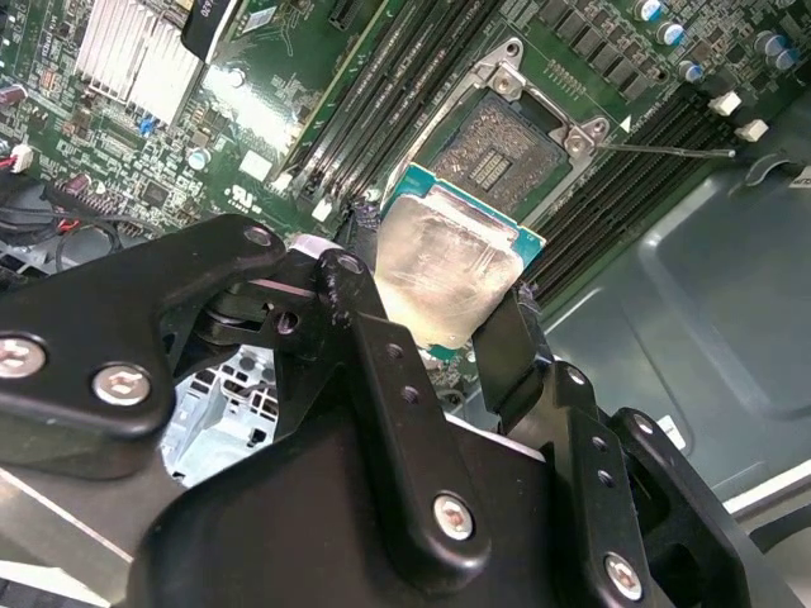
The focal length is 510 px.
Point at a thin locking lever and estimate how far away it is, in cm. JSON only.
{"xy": [665, 151], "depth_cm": 24.0}
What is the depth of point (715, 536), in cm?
8.8
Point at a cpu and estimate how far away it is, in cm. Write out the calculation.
Pixel: (450, 271)
Opposite edges: (379, 231), (498, 302)
Span in pixels = sqrt((498 - 379)^2 + (302 - 231)^2) = 139 px
True span ≈ 4.1 cm
Depth = focal length * true span / span in pixels = 510 * 4.1 / 139 = 15.0 cm
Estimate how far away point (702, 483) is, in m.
0.103
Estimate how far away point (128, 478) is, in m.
0.060
